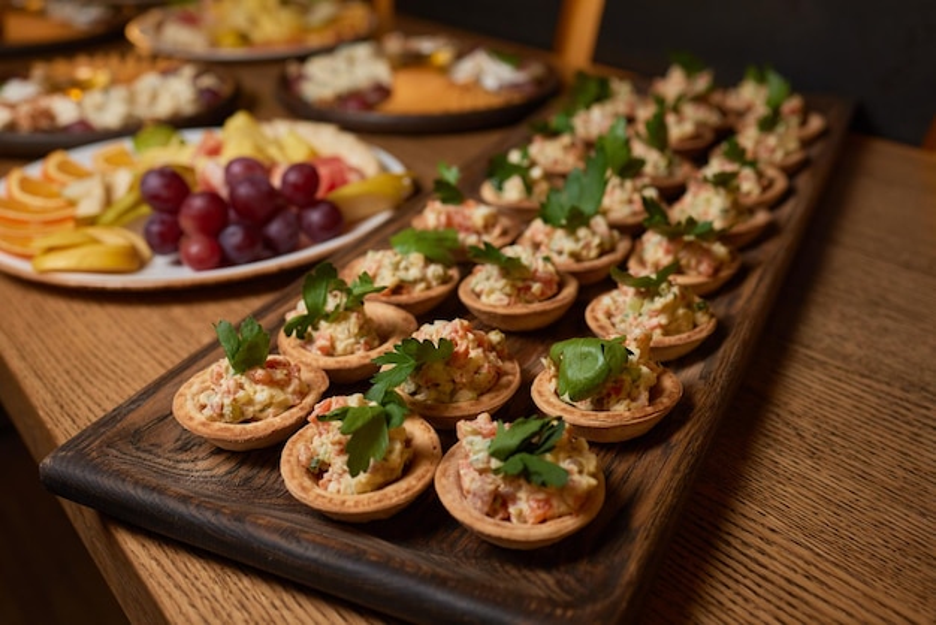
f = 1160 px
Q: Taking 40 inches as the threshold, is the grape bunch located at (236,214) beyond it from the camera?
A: No
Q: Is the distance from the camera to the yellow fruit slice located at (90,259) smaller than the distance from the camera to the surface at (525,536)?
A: No
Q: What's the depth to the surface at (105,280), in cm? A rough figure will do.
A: 63 centimetres
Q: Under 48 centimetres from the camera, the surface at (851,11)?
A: No
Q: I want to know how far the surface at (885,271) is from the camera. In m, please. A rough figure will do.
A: 0.69 metres
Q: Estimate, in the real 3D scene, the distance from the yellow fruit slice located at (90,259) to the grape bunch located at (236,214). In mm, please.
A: 84 millimetres
